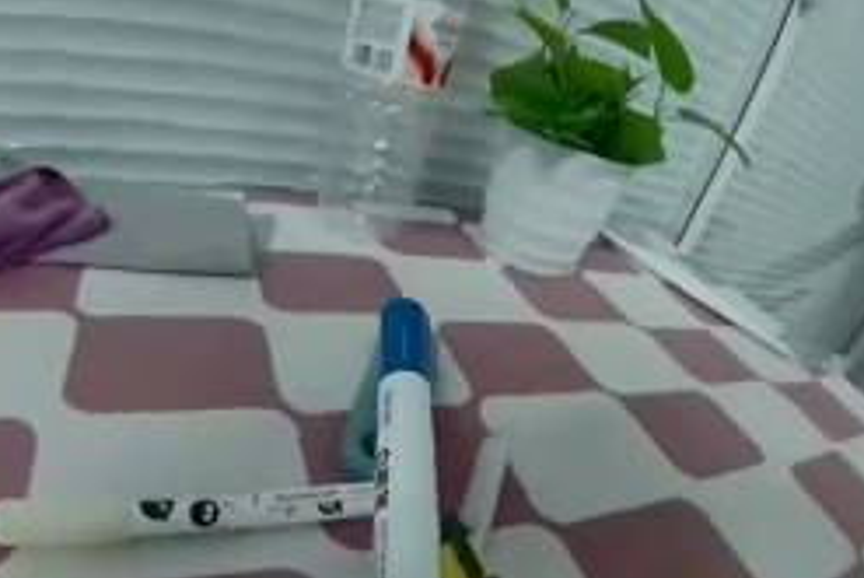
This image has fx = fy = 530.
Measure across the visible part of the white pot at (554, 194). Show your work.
Real size ≈ 8.6 cm
Opposite edges: (487, 186), (598, 227)
Size in pixels = √((598 - 487)² + (227 - 186)²) = 118 px
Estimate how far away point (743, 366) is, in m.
0.37
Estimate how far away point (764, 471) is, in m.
0.26
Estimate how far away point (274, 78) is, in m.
0.37
